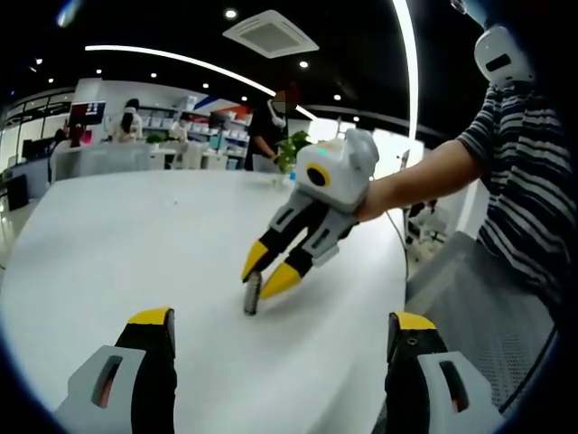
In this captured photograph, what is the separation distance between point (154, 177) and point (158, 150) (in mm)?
2207

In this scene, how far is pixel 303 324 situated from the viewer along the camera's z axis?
0.213m

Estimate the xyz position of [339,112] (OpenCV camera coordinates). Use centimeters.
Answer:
(150.7, -315.3, 457.4)

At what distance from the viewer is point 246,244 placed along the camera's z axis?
37.0 cm

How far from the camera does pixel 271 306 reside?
231 millimetres

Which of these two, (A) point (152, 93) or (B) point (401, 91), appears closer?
(B) point (401, 91)

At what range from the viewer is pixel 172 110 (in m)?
3.622

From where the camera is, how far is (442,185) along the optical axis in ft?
0.719

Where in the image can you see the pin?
(251, 295)

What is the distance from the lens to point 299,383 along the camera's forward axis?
0.134m

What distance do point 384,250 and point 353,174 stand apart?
427 mm

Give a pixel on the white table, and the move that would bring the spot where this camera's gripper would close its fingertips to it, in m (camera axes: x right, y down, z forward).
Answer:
(136, 235), offset (-0.289, -0.038, 0.172)

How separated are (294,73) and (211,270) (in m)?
4.511

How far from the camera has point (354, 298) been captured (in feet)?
0.910

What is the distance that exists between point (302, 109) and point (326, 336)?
5.977m

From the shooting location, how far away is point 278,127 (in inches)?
58.66

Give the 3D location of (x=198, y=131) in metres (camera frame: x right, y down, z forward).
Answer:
(-2.303, -2.460, 4.254)

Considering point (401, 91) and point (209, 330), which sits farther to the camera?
point (401, 91)
